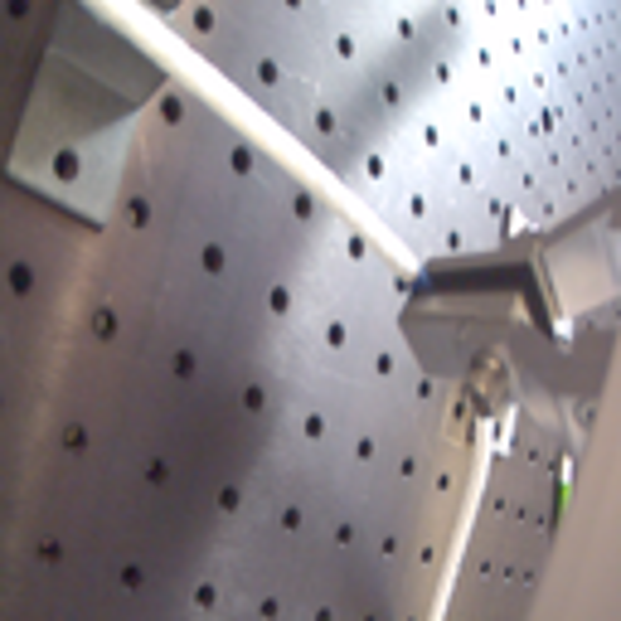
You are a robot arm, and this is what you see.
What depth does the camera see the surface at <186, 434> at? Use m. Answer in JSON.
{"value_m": 0.143}

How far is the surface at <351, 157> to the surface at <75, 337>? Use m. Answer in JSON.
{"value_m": 0.102}

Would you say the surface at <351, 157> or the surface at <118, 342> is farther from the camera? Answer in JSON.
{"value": "surface at <351, 157>"}

